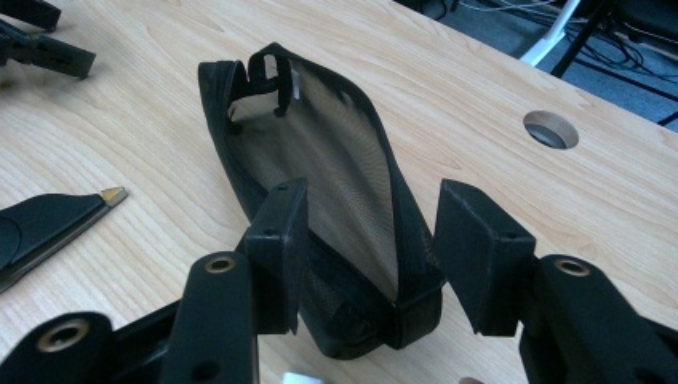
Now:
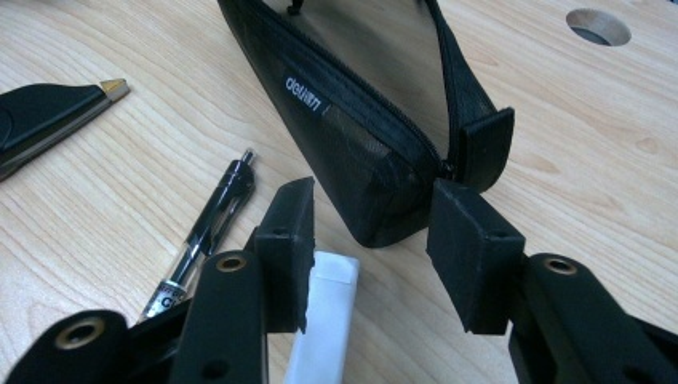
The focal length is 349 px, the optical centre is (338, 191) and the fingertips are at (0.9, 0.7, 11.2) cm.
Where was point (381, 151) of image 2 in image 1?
[339, 299]
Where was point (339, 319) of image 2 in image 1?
out of view
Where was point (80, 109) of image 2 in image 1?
[83, 219]
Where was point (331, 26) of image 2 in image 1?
[312, 128]
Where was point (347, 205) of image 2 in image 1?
[316, 326]
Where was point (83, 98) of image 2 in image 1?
[86, 208]
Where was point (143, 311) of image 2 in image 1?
out of view
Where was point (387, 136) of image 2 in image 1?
[343, 289]
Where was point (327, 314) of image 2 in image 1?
out of view
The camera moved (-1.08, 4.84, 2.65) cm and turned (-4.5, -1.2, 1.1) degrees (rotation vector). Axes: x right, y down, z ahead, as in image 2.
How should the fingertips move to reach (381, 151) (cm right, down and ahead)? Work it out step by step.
Same point in image 1: (339, 299)
Lens distortion: small
Corrected for the turn = (339, 299) rotated by (4.5, 1.2, -1.1) degrees = (348, 270)
Shift in y = 270 - 151 = 119 px
Pixels from centre = 270 - 191 = 79 px
Depth = (focal length * move down - pixels from centre * move ahead) / shift = (349 * 4.84 - 79 * 2.65) / 119 = (1689.16 - 209.35) / 119 = 1479.81 / 119 = 12.4 cm
Right of the camera = (x - centre x) * depth / focal length = (381 - 338) * 12.4 / 349 = 1.5 cm
Down from the camera = (y - centre y) * depth / focal length = (151 - 191) * 12.4 / 349 = -1.4 cm
From the fingertips = (right, down, depth) - fingertips = (1.5, -1.4, 12.4) - (0.9, 0.7, 11.2) = (0.6, -2.1, 1.2) cm
If I closed now, would that point be between the fingertips? no
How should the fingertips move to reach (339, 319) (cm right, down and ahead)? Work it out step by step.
Same point in image 1: out of view, so can't triangulate
Depth by eye ~ 13.6 cm
Right of the camera = (x - centre x) * depth / focal length = (339 - 338) * 13.6 / 349 = 0.0 cm
Down from the camera = (y - centre y) * depth / focal length = (319 - 191) * 13.6 / 349 = 5.0 cm
From the fingertips = (right, down, depth) - fingertips = (0.0, 5.0, 13.6) - (0.9, 0.7, 11.2) = (-0.9, 4.3, 2.4) cm
If I closed now, would that point be between the fingertips? no
